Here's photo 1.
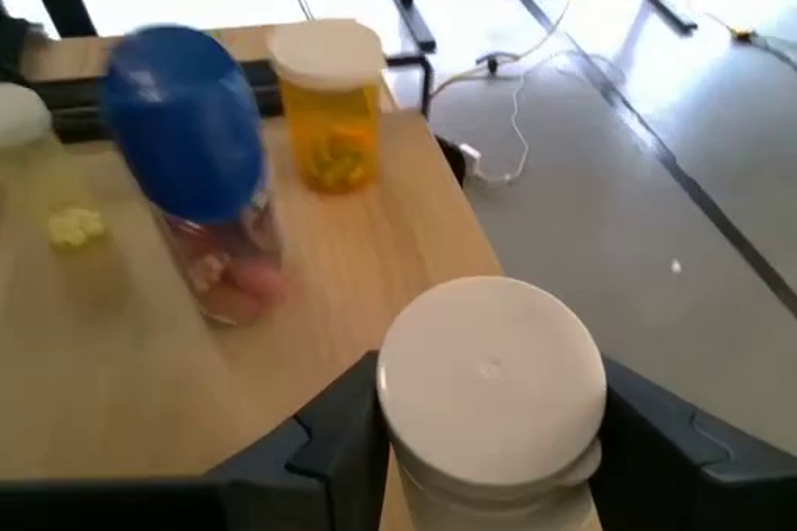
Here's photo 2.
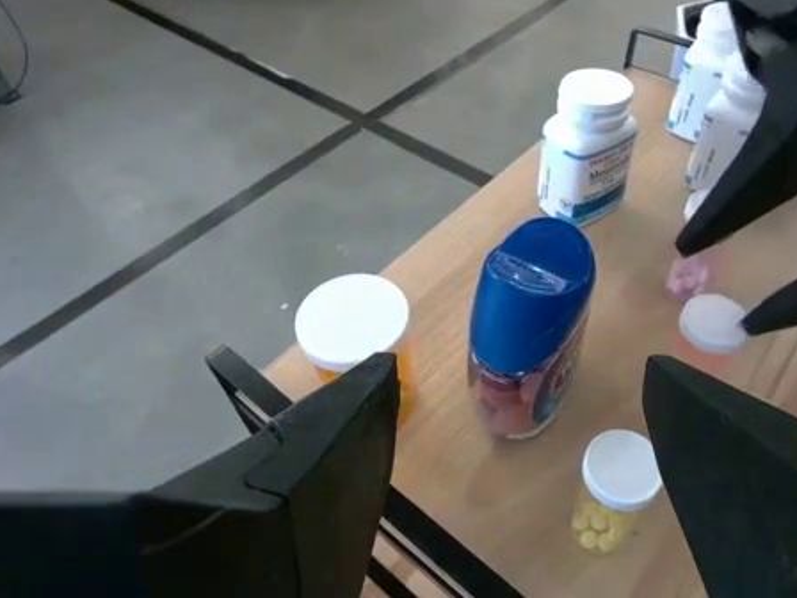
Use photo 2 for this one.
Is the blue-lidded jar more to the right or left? right
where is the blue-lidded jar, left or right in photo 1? left
